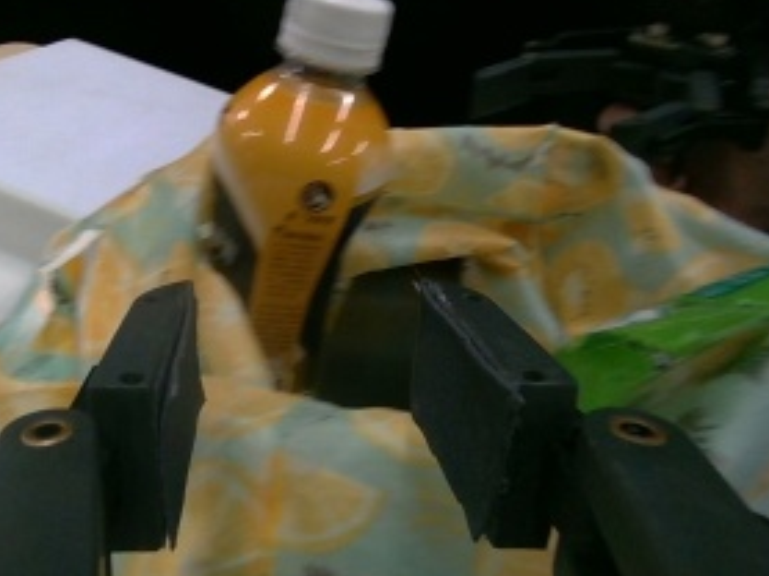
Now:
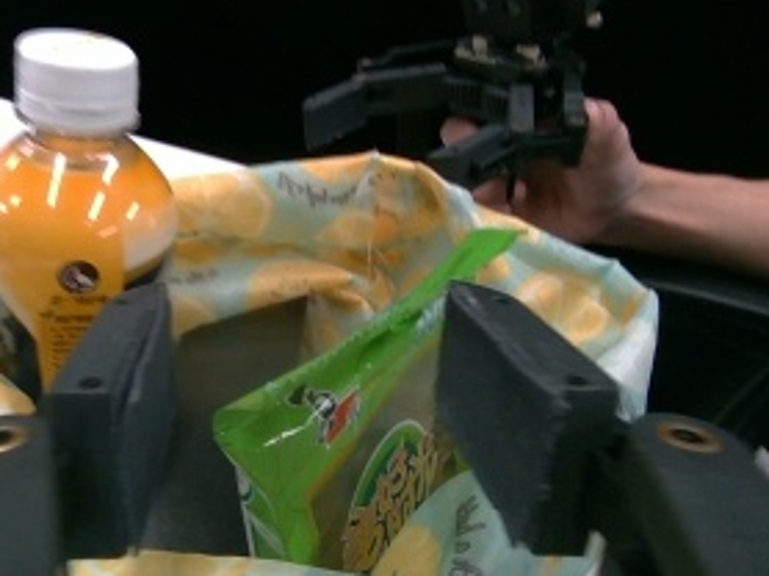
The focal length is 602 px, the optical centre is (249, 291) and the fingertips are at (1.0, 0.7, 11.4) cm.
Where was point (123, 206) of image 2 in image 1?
[354, 141]
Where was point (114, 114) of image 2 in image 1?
[365, 56]
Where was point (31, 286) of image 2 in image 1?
[271, 202]
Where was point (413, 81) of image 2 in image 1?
[583, 63]
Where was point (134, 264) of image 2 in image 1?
[362, 191]
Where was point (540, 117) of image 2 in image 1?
[726, 98]
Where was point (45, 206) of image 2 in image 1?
[286, 134]
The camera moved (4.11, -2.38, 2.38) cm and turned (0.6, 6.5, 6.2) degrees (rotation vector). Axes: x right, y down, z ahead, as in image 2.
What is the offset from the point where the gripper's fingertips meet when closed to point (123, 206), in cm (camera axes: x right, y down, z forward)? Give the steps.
In image 1: (354, 141)
Lens distortion: small
Without the rotation = (354, 141) rotated by (-0.6, -6.5, -6.2) degrees = (269, 143)
Parallax in x = 269 - 123 = 146 px
Pixels from centre = 269 - 249 = 20 px
Depth = (focal length * move right - pixels from centre * move ahead) / parallax = (602 * 4.11 - 20 * 2.38) / 146 = (2474.22 - 47.6) / 146 = 2426.62 / 146 = 16.6 cm
Right of the camera = (x - centre x) * depth / focal length = (123 - 249) * 16.6 / 602 = -3.5 cm
Down from the camera = (y - centre y) * depth / focal length = (206 - 291) * 16.6 / 602 = -2.3 cm
Offset = (right, down, depth) - fingertips = (-3.5, -2.3, 16.6) - (1.0, 0.7, 11.4) = (-4.5, -3.0, 5.2) cm
Between the fingers? no
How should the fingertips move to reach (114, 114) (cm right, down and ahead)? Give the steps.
In image 1: (365, 56)
Lens distortion: small
Without the rotation = (365, 56) rotated by (-0.6, -6.5, -6.2) degrees = (270, 59)
Parallax in x = 270 - 114 = 156 px
Pixels from centre = 270 - 249 = 21 px
Depth = (focal length * move right - pixels from centre * move ahead) / parallax = (602 * 4.11 - 21 * 2.38) / 156 = (2474.22 - 49.98) / 156 = 2424.24 / 156 = 15.5 cm
Right of the camera = (x - centre x) * depth / focal length = (114 - 249) * 15.5 / 602 = -3.5 cm
Down from the camera = (y - centre y) * depth / focal length = (114 - 291) * 15.5 / 602 = -4.6 cm
Offset = (right, down, depth) - fingertips = (-3.5, -4.6, 15.5) - (1.0, 0.7, 11.4) = (-4.5, -5.3, 4.1) cm
Between the fingers? no
